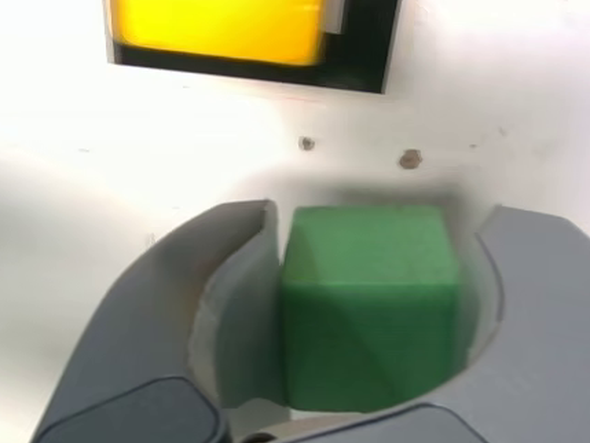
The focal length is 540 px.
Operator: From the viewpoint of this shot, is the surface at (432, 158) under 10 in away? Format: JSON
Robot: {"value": true}
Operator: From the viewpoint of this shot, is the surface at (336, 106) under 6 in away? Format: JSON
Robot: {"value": false}
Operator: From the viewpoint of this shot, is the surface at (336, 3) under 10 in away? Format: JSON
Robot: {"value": true}
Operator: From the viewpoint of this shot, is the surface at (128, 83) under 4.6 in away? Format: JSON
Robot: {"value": false}
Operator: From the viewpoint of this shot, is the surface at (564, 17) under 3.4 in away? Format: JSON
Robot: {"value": false}
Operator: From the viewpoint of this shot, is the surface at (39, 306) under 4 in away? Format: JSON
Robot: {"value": false}
